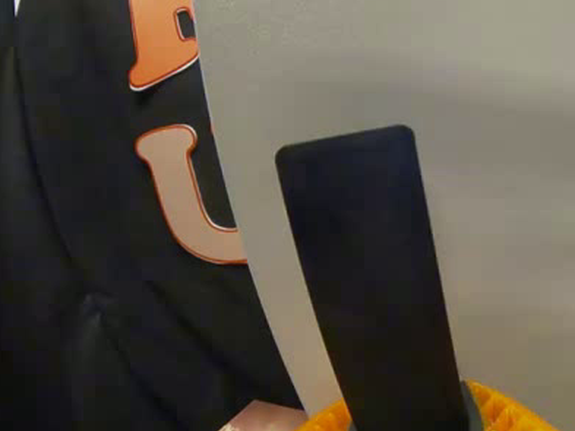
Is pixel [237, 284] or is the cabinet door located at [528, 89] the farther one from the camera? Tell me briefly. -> It's pixel [237, 284].
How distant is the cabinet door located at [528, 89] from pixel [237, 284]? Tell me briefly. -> Estimated: 74.1 cm.
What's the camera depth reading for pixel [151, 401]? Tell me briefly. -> Around 86.8 cm.
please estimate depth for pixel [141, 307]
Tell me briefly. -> That's 91.5 cm.
